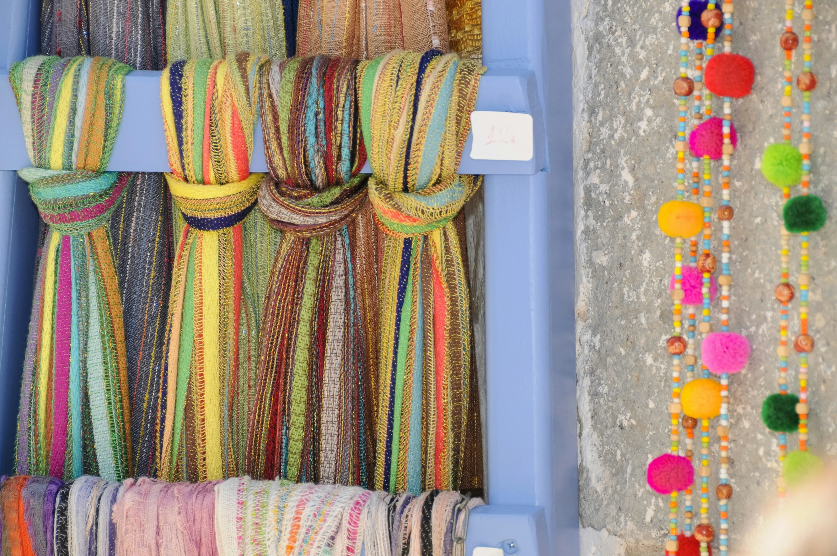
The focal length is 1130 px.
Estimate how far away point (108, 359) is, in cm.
103.8
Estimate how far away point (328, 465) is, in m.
1.016
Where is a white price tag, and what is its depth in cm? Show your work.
Pixel: (501, 134)
Edge pixels: (475, 134), (531, 137)
Span in pixels = sqrt((531 - 475)^2 + (137 - 134)^2) = 56 px
True span ≈ 4.9 cm
Depth = focal length * true span / span in pixels = 1130 * 4.9 / 56 = 98.9 cm
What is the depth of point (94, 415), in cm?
102.9
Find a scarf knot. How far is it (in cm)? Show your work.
Pixel: (75, 197)
Edge pixels: (29, 193), (121, 198)
Span in pixels = sqrt((121 - 29)^2 + (198 - 193)^2) = 92 px
True span ≈ 8.2 cm
Depth = focal length * true span / span in pixels = 1130 * 8.2 / 92 = 100.7 cm
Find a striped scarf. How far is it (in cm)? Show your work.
Pixel: (422, 261)
Edge pixels: (418, 53), (422, 489)
Span in pixels = sqrt((422 - 418)^2 + (489 - 53)^2) = 436 px
True span ≈ 38.8 cm
Depth = focal length * true span / span in pixels = 1130 * 38.8 / 436 = 100.6 cm
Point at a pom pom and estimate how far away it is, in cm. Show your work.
Pixel: (729, 75)
Edge pixels: (704, 71), (753, 79)
Span in pixels = sqrt((753 - 704)^2 + (79 - 71)^2) = 50 px
True span ≈ 3.9 cm
Depth = focal length * true span / span in pixels = 1130 * 3.9 / 50 = 88.1 cm
